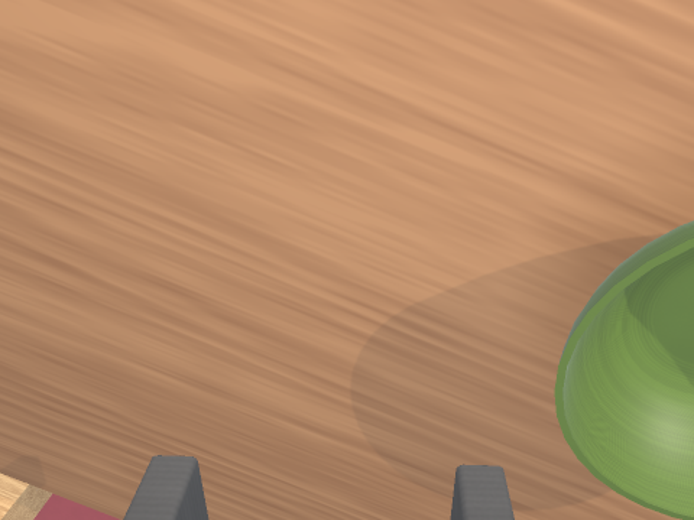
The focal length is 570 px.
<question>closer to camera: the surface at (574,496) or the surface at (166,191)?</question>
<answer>The surface at (166,191).</answer>
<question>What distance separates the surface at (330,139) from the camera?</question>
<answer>0.233 m.</answer>
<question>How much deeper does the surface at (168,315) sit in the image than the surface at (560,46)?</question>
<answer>0.111 m.</answer>
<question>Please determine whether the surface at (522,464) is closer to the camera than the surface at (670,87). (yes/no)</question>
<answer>No.</answer>
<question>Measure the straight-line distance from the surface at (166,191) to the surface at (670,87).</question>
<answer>0.208 m.</answer>
